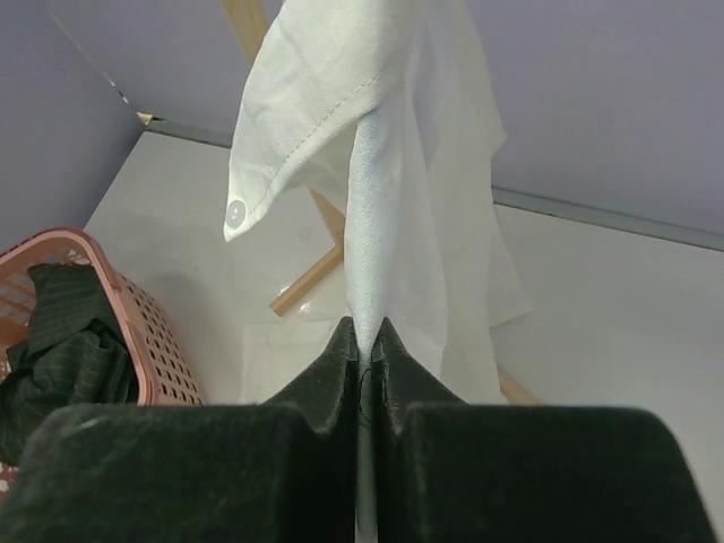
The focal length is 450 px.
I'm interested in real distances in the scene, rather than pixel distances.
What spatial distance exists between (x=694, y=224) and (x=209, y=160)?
2.417 feet

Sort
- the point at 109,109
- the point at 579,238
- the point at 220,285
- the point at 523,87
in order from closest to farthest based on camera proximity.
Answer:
the point at 523,87, the point at 579,238, the point at 220,285, the point at 109,109

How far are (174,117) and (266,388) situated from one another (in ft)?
1.742

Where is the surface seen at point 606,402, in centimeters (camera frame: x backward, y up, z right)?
(-51.9, -14.7, 28.0)

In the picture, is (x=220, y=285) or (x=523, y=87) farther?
(x=220, y=285)

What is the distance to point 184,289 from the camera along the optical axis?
26.16 inches

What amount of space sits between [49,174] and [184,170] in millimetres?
204

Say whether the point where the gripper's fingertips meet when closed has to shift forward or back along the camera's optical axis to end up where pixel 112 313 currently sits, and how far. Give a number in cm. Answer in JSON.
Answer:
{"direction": "forward", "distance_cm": 31.6}

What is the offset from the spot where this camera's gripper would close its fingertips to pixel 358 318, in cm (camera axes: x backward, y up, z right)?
(2.8, 0.5, -0.2)

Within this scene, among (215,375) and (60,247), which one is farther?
(215,375)

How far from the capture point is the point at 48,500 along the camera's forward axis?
0.100ft

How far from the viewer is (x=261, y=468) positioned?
0.032 meters

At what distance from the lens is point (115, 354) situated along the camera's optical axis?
0.432 m

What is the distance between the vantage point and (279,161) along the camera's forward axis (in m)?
0.150

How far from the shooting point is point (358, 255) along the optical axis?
4.77 inches

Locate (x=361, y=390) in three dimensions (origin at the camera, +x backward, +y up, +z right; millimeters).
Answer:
(-102, -26, -2)

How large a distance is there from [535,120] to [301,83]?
458 mm

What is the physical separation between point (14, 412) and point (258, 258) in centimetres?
33.8

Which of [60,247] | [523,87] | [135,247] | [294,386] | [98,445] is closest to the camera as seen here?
[98,445]

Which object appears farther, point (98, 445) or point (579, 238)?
point (579, 238)

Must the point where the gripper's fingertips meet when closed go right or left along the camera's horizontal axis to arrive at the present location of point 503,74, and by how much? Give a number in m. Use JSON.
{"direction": "right", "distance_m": 0.146}

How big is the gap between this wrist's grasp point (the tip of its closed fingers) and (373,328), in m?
0.029

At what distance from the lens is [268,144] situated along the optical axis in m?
0.152

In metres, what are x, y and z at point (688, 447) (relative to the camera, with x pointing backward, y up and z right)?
(-0.489, -0.190, 0.356)

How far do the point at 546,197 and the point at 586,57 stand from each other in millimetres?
236

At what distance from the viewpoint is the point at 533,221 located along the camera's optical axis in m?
0.622

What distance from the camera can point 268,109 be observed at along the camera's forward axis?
147mm
